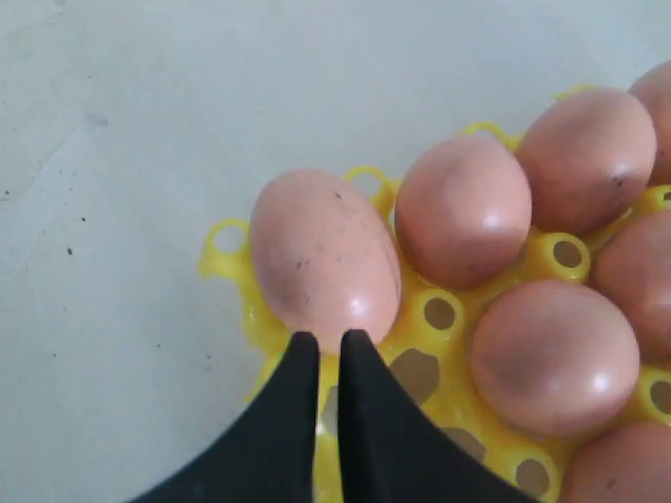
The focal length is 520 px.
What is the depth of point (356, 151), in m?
0.241
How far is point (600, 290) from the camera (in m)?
0.165
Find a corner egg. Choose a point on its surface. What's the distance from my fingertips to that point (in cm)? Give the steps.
Where the fingertips would meet: at (331, 367), depth ≈ 12.0 cm
Corner egg: at (326, 257), depth ≈ 14.4 cm
Ahead = object depth − fingertip depth = 14.4 − 12.0 = 2.4 cm
Right of the fingertips ≈ -0.1 cm
Down from the fingertips ≈ -2.4 cm
Straight-line distance = √(ahead² + right² + down²) = √(2.4² + (-0.1)² + (-2.4)²) = 3.4 cm
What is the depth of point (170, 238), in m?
0.213
